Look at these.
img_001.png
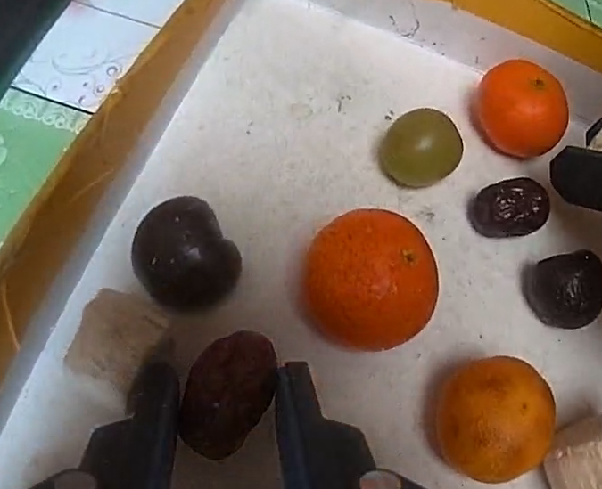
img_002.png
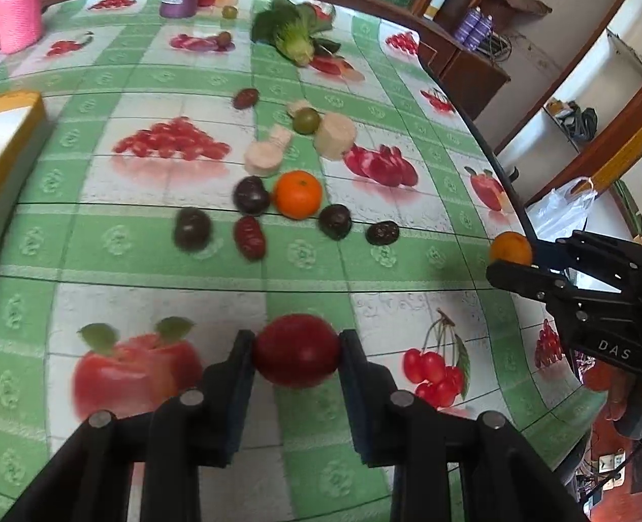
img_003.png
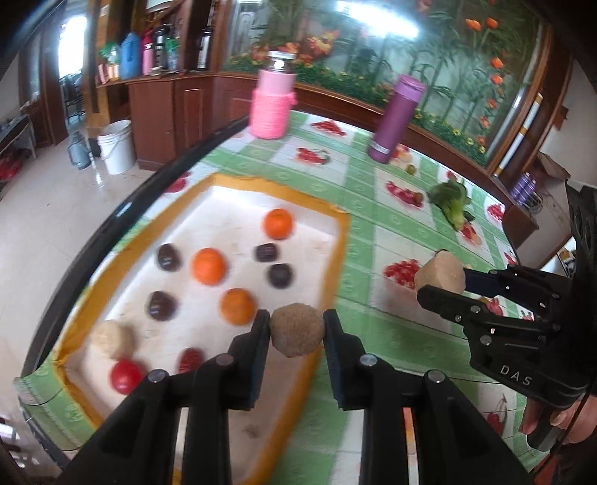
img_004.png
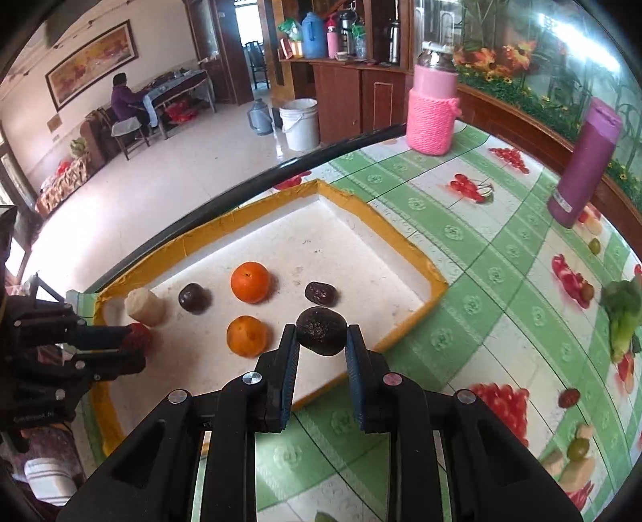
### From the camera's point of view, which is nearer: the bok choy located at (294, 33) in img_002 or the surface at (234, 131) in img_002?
The surface at (234, 131) in img_002.

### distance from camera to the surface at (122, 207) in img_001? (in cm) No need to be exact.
Roughly 15 cm.

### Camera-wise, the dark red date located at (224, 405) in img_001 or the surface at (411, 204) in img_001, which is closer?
The dark red date located at (224, 405) in img_001.

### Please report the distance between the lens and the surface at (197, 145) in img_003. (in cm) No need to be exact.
Roughly 35 cm.

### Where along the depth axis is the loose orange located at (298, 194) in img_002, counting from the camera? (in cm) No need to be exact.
Roughly 20 cm.

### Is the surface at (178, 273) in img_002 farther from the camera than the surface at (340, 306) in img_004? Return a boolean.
False

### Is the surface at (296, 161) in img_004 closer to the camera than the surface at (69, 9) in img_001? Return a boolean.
False

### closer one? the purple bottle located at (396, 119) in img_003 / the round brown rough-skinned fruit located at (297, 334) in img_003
The round brown rough-skinned fruit.

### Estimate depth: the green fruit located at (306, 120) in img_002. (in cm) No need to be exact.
Roughly 26 cm.

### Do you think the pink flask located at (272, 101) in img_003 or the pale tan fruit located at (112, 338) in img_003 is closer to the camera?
The pale tan fruit.

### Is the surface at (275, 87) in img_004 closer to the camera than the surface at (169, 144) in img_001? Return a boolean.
False

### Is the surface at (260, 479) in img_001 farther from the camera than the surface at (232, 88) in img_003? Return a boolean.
False

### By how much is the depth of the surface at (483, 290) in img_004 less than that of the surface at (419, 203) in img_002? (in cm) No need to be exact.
9 cm.

